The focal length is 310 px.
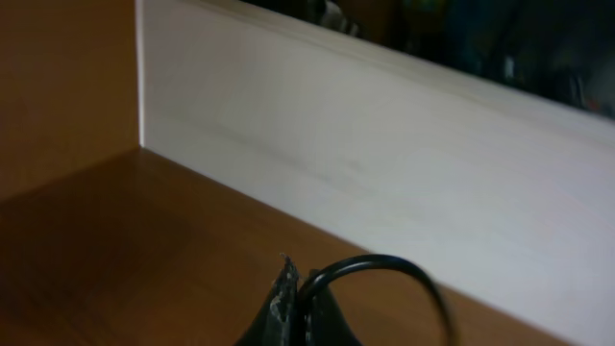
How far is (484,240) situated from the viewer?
1.943ft

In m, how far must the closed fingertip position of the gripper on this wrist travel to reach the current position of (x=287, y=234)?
0.564

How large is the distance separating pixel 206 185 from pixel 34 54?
37.4 centimetres

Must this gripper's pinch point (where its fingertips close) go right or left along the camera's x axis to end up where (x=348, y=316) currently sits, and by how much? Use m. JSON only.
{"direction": "right", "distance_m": 0.067}

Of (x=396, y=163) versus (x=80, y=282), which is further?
(x=396, y=163)

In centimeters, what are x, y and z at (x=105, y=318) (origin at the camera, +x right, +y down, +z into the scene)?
(-26.8, 19.1, 40.7)

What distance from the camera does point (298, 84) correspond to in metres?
0.596

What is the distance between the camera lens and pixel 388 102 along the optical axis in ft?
1.816

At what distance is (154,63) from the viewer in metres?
0.689

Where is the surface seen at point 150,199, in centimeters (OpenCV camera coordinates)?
(-31.9, 5.2, 62.9)

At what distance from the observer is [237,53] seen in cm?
61.4

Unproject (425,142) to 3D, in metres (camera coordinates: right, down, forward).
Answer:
(0.211, -0.056, 0.560)

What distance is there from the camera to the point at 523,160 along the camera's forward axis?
517 mm

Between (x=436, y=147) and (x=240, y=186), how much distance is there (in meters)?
0.436

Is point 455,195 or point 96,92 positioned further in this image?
point 96,92

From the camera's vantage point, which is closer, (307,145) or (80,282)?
(80,282)

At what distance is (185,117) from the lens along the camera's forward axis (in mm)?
715

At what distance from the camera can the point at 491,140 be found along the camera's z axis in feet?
1.714

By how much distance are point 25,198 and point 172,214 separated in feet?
0.805

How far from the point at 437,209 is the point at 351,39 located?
1.155ft

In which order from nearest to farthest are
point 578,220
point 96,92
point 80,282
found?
point 80,282 → point 578,220 → point 96,92

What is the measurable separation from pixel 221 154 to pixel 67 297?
0.391 metres

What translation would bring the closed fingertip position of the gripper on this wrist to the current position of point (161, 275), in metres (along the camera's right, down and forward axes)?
(-0.228, 0.126, 0.392)

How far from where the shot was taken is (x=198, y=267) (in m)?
0.519

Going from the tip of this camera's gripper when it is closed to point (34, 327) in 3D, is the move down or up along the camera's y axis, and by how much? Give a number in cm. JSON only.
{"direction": "down", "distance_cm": 15.3}

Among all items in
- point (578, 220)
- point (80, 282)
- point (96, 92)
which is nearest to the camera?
point (80, 282)

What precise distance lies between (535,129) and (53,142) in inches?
33.22
